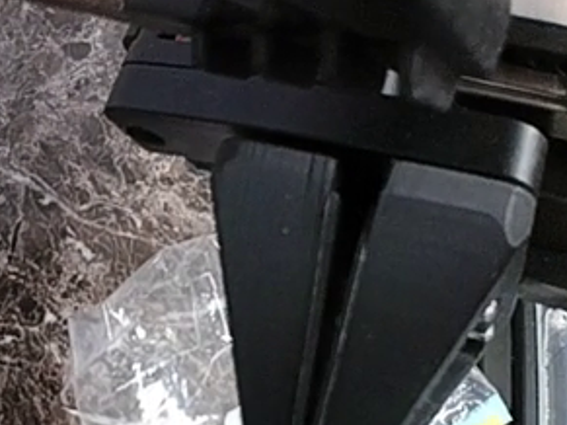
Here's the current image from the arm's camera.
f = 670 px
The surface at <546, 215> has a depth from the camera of 11 centimeters.
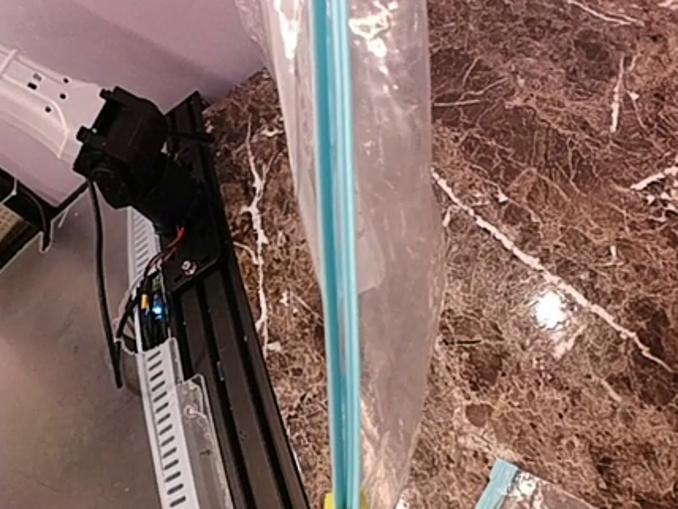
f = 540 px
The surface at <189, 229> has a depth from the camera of 53 centimeters.
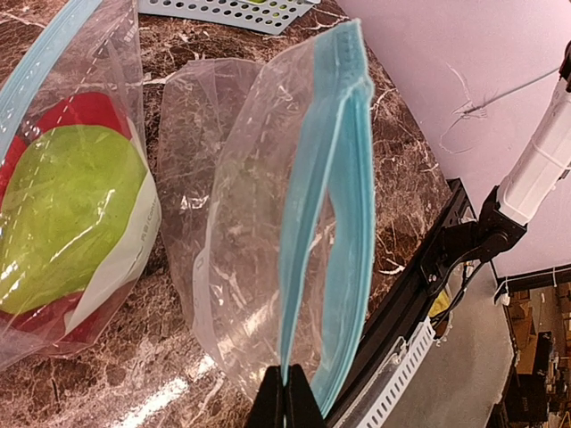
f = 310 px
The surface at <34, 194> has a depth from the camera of 8 centimeters.
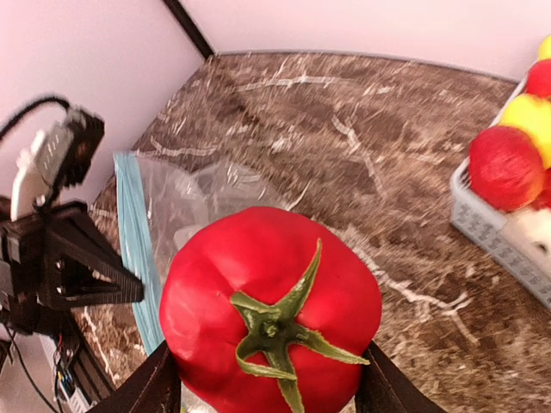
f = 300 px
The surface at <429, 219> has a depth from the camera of 30 centimeters.
